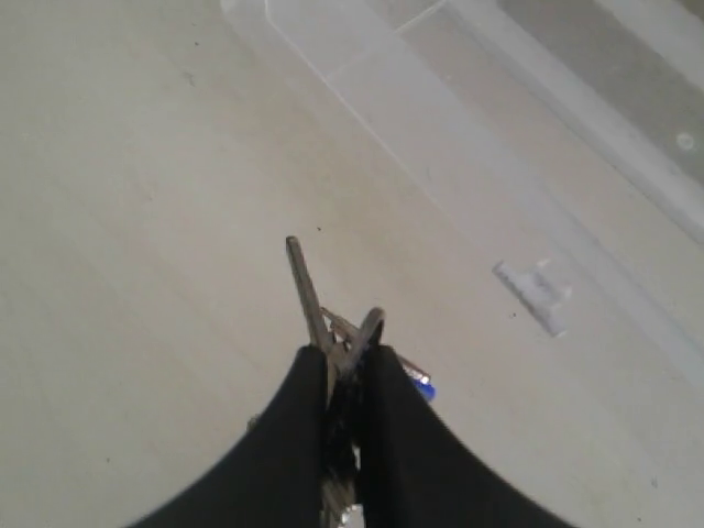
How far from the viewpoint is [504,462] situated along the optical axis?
25.2 cm

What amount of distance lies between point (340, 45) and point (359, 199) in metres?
0.099

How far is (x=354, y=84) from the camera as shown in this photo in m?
0.311

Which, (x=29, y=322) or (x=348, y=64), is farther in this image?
(x=348, y=64)

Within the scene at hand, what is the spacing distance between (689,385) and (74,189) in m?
0.322

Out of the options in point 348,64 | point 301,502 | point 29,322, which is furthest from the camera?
point 348,64

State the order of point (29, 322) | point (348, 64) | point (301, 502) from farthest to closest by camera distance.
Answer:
point (348, 64), point (29, 322), point (301, 502)

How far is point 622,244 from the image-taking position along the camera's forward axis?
30.0cm

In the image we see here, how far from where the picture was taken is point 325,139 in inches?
11.68

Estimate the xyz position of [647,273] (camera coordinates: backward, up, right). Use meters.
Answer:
(-0.297, -0.017, 0.161)

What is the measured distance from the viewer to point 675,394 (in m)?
0.275

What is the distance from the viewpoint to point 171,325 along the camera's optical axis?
9.90 inches

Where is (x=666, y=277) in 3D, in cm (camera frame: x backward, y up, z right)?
(-29.7, -2.0, 17.1)

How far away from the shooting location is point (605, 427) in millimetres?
264

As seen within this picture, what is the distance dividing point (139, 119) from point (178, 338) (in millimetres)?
118

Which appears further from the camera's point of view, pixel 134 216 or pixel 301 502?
pixel 134 216

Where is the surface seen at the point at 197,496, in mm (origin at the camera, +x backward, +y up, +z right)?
(-65, -30, -18)

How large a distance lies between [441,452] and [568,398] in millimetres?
216

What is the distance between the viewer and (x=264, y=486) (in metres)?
0.067

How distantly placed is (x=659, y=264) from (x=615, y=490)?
12.1cm

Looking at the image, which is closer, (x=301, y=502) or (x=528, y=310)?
(x=301, y=502)

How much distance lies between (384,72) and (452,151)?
62 mm

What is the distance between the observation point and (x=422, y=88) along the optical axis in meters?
0.317
